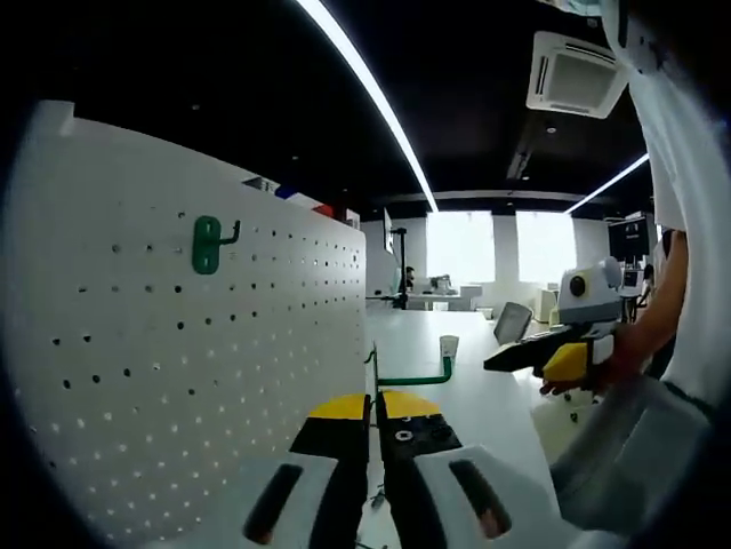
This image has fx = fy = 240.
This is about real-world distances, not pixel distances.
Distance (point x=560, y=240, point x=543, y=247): 0.57 metres
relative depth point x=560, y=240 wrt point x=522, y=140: 1.94 metres
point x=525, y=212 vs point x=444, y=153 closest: point x=444, y=153
